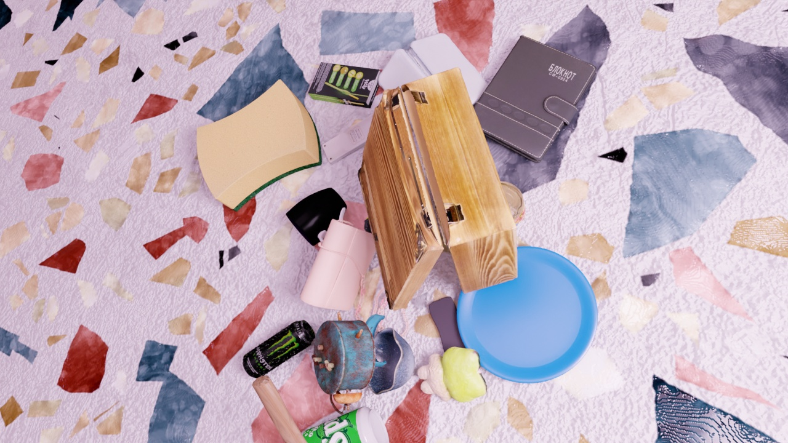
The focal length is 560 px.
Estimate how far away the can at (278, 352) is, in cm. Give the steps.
Opposite edges: (245, 370), (311, 327)
Actual span: about 14.6 cm
Apparent span = sqrt((311 - 245)^2 + (370 - 327)^2) = 79 px
Distance from the camera = focal length * actual span / apparent span = 560 * 14.6 / 79 = 103.5 cm
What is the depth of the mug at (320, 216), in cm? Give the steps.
Opposite edges: (298, 231), (340, 195)
Actual span: about 10.6 cm
Apparent span = sqrt((340 - 298)^2 + (231 - 195)^2) = 55 px
Distance from the camera = focal length * actual span / apparent span = 560 * 10.6 / 55 = 107.9 cm
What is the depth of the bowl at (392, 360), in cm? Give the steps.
Opposite edges: (389, 328), (381, 393)
Actual span: about 11.2 cm
Apparent span = sqrt((389 - 381)^2 + (393 - 328)^2) = 65 px
Distance from the camera = focal length * actual span / apparent span = 560 * 11.2 / 65 = 96.5 cm
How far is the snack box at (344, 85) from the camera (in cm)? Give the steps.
Opposite edges: (313, 78), (378, 88)
Actual span: about 14.1 cm
Apparent span = sqrt((378 - 313)^2 + (88 - 78)^2) = 66 px
Distance from the camera = focal length * actual span / apparent span = 560 * 14.1 / 66 = 119.6 cm
